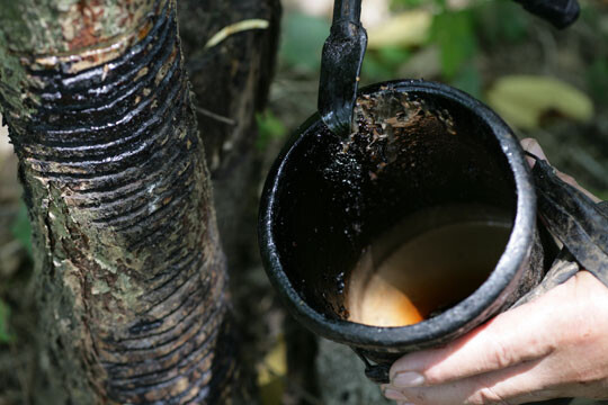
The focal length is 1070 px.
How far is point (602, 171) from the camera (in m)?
0.805
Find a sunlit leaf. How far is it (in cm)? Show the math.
Position in the image: (537, 100)
Edges: (488, 96), (592, 105)
Apparent size = sqrt((592 - 488)**2 + (105 - 96)**2) = 104 px
True size ~ 8.2 cm
Distance from the camera = focal length * true size / apparent size = 1070 * 8.2 / 104 = 84.4 cm
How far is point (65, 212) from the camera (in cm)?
44.8
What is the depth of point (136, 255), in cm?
46.9
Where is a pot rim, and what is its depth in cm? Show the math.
Position in the image: (461, 309)
Edges: (289, 307), (530, 179)
Apparent size = sqrt((530 - 289)**2 + (307 - 179)**2) = 273 px
True size ~ 10.7 cm
Distance from the camera = focal length * true size / apparent size = 1070 * 10.7 / 273 = 41.9 cm
